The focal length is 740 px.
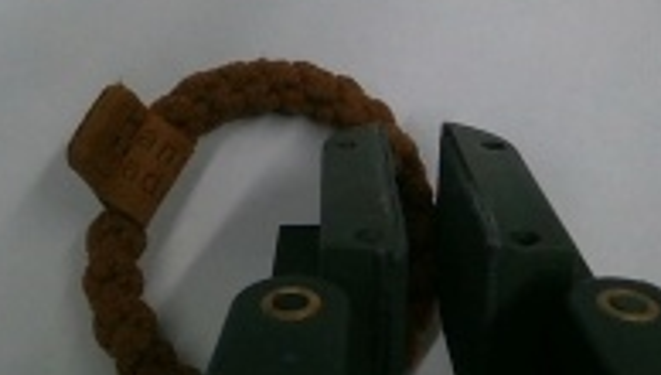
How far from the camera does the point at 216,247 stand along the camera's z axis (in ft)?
0.393

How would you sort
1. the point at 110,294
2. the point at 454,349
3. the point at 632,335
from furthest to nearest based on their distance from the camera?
the point at 110,294 > the point at 454,349 > the point at 632,335

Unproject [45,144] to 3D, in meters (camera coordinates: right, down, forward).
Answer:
(-0.047, -0.007, 0.122)

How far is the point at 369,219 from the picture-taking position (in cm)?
8.0

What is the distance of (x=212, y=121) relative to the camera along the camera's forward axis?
0.121 m

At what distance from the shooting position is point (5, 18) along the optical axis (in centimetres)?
12.6

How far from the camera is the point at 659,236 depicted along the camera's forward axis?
0.122m

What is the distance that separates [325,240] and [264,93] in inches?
1.94

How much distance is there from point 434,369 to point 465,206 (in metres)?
0.030

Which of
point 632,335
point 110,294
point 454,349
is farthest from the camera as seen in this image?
point 110,294

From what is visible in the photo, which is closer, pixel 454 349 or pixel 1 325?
pixel 454 349

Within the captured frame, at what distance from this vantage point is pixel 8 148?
0.122 meters

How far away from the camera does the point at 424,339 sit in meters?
0.099

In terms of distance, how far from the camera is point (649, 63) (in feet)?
0.421

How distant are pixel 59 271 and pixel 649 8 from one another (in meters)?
0.111

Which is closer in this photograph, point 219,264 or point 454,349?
point 454,349

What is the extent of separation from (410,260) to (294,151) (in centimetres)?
3.3

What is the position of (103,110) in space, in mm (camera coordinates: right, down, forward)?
(-29, -10, 94)

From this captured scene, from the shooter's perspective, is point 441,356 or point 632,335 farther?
point 441,356

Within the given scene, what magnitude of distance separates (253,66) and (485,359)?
0.212 feet

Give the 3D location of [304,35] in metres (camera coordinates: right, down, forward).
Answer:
(-0.004, -0.026, 0.127)

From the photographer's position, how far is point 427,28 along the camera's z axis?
12.8 cm
